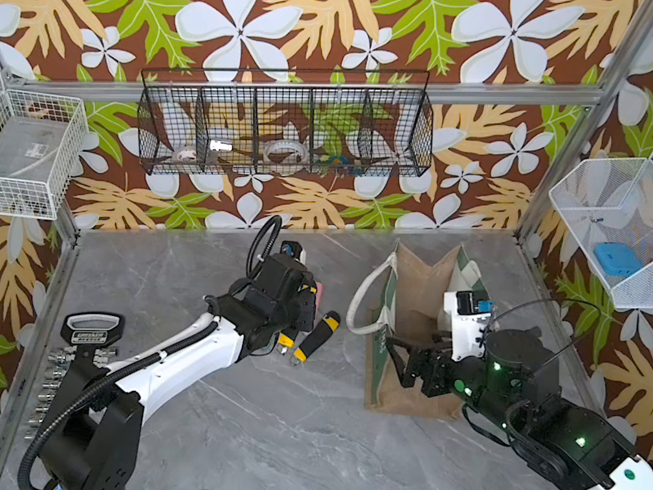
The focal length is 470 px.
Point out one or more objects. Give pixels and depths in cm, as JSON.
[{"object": "black wire basket", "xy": [323, 121], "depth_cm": 97.9}, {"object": "blue object in basket", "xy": [617, 259], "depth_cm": 81.8}]
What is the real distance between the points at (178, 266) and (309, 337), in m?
0.374
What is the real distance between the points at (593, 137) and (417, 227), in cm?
42.7
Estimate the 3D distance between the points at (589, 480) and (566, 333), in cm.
73.1
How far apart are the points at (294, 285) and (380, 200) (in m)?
0.588
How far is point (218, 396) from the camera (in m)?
0.945
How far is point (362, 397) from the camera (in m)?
0.944
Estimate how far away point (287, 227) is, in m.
1.261
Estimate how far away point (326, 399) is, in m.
0.940
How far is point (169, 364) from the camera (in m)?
0.527
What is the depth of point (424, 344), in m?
0.617
